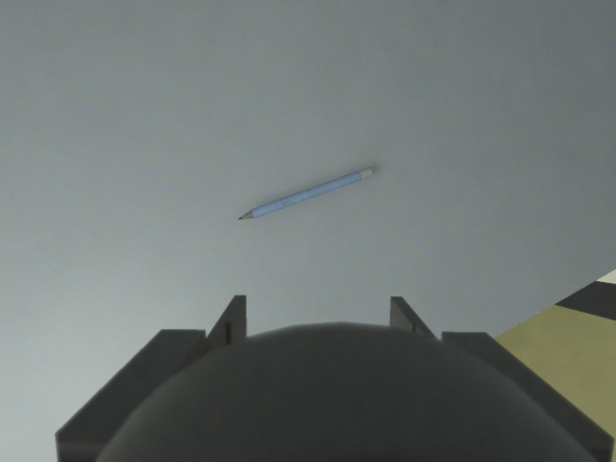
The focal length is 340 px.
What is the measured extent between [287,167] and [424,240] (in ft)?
0.51

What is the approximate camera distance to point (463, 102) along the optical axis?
0.34 m

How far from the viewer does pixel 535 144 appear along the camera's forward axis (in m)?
0.35

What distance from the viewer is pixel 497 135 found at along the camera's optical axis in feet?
1.14

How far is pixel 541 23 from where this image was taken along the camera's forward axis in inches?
13.78

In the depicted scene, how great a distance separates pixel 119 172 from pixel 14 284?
144 millimetres

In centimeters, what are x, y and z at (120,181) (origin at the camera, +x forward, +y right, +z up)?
(33.1, -18.1, 4.8)

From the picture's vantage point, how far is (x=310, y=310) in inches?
13.22

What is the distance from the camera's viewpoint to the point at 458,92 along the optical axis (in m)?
0.34

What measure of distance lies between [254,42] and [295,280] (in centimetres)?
23.8

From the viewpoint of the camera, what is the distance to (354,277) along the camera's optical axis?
338 millimetres

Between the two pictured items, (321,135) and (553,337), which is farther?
(553,337)

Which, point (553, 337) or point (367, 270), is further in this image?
point (553, 337)

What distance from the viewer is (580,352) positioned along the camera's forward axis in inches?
27.11

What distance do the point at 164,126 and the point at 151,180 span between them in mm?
54

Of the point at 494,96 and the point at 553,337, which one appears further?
the point at 553,337

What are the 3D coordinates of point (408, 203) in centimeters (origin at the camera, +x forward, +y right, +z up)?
(34.1, 10.0, 2.7)

